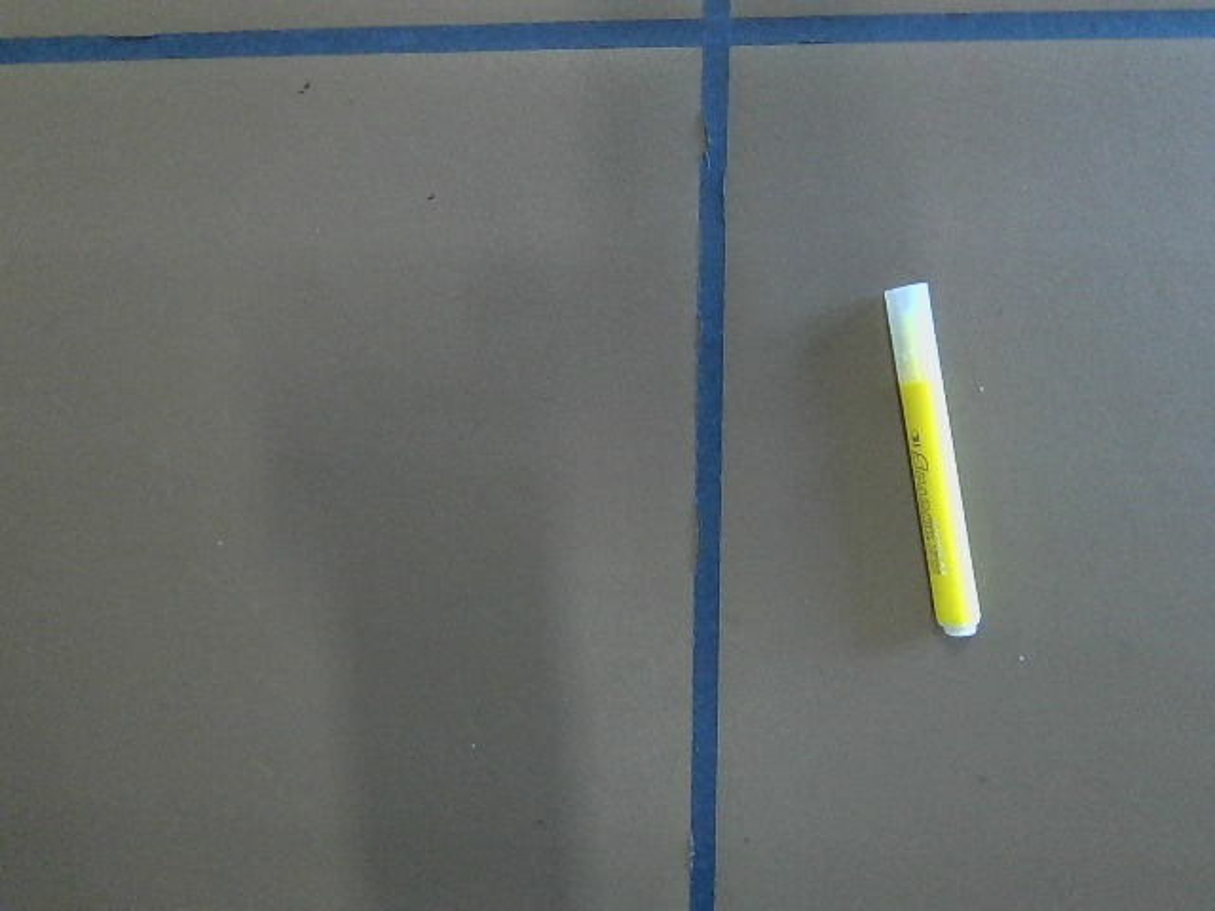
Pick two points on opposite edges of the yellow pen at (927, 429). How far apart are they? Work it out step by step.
True size ≈ 13.3 cm
Edge pixels: (905, 288), (961, 636)
Size in pixels = √((961 - 905)² + (636 - 288)²) = 352 px
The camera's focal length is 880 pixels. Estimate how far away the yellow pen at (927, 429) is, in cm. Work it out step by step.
Depth = focal length × true size / size in pixels = 880 × 13.3 / 352 = 33.2 cm
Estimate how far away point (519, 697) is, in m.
0.353
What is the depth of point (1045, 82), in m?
0.323
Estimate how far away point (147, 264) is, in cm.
35.1
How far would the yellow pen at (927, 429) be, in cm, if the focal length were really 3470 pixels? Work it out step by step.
Depth = focal length × true size / size in pixels = 3470 × 13.3 / 352 = 131.1 cm
